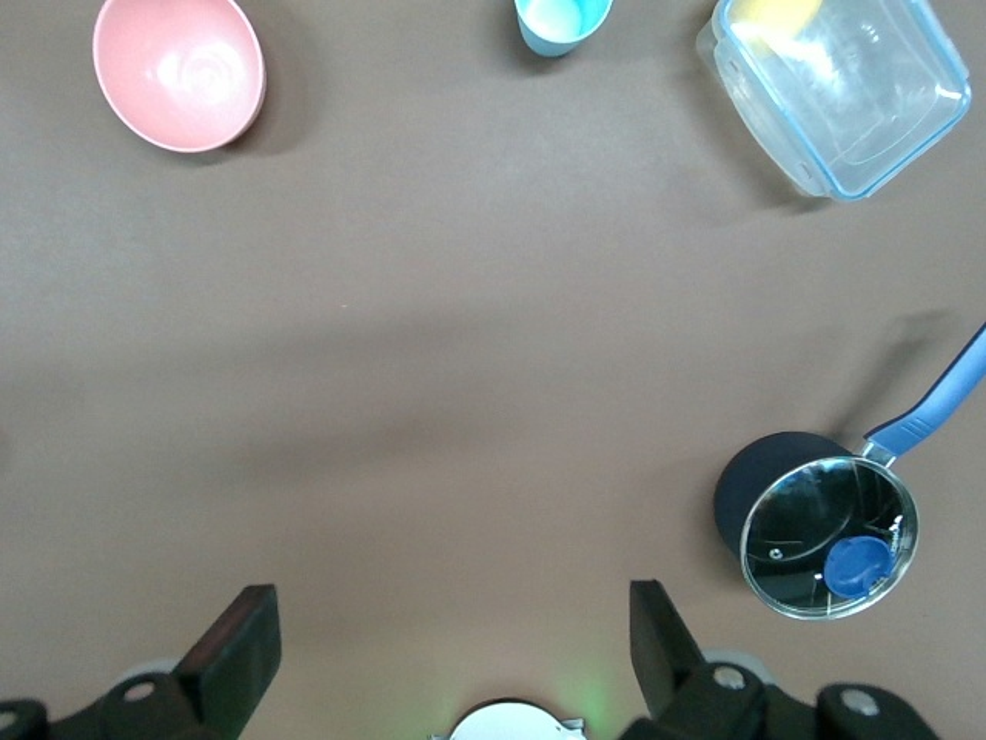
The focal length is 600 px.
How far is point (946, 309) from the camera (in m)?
0.59
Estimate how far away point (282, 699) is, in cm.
69.7
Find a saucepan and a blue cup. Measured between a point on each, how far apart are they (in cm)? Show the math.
Saucepan: pixel (817, 517), depth ~ 58.1 cm
Blue cup: pixel (556, 26), depth ~ 50.5 cm
Gap in the image plane ~ 51.0 cm
Depth gap = 58.1 - 50.5 = 7.6 cm
Total distance = sqrt(gap in the image plane**2 + depth gap**2) = sqrt(51.0**2 + 7.6**2) = 51.6 cm
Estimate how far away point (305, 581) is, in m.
0.66
